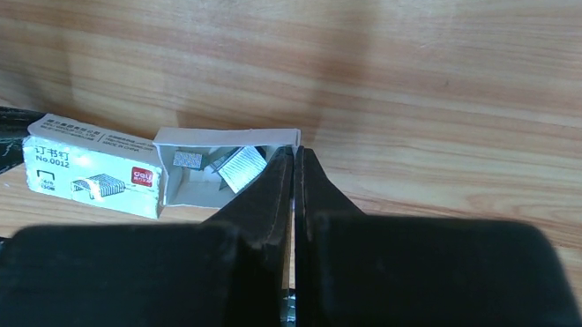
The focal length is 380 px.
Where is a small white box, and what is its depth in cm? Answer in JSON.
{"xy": [93, 166], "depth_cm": 14.8}
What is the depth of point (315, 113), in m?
0.149
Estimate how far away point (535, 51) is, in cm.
12.9
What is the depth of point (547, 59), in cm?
13.0
